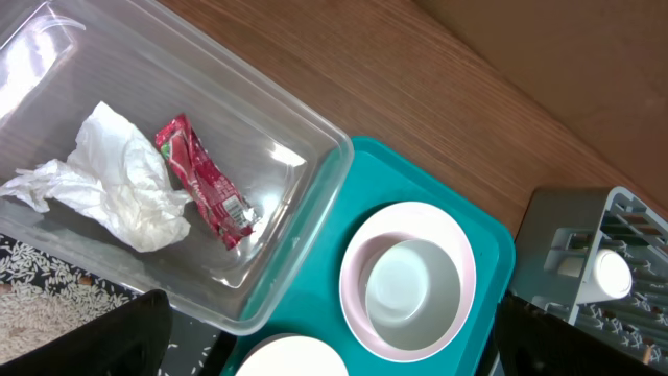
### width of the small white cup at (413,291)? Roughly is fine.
Probably around 12 centimetres.

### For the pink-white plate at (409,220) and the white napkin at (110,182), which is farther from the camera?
I'd go with the pink-white plate.

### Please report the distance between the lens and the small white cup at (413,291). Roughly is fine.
Maybe 42 centimetres.

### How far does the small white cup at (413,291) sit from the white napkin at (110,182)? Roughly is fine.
About 35 centimetres apart.

